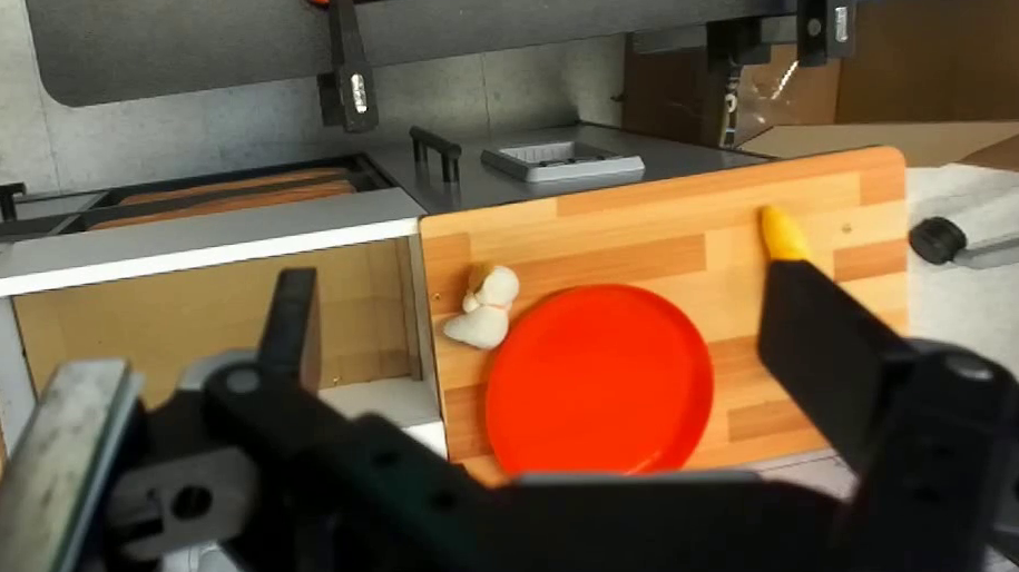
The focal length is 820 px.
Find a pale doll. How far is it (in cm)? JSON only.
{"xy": [482, 324], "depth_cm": 61.8}
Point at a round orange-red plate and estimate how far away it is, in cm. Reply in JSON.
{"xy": [600, 376], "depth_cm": 65.2}
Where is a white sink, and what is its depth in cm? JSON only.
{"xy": [194, 258], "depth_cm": 63.6}
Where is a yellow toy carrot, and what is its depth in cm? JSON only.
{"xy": [784, 236], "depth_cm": 63.4}
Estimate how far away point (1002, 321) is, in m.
1.426
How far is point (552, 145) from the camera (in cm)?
88.3
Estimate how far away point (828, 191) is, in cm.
64.9
